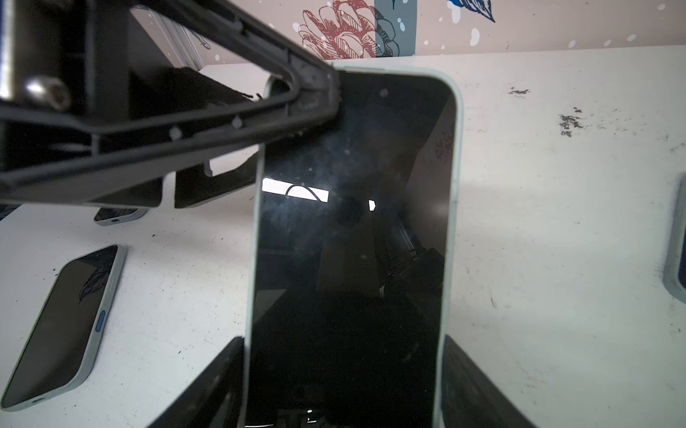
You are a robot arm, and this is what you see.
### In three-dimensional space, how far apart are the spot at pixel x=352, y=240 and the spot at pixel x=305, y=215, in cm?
1.9 cm

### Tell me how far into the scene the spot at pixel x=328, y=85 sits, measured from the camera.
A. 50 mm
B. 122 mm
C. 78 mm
C

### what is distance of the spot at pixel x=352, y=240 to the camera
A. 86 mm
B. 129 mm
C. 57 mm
A

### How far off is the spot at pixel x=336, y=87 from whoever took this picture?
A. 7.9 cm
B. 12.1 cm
A

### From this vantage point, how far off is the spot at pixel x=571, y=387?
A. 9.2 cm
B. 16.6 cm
B

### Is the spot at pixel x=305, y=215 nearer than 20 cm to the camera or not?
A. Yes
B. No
A

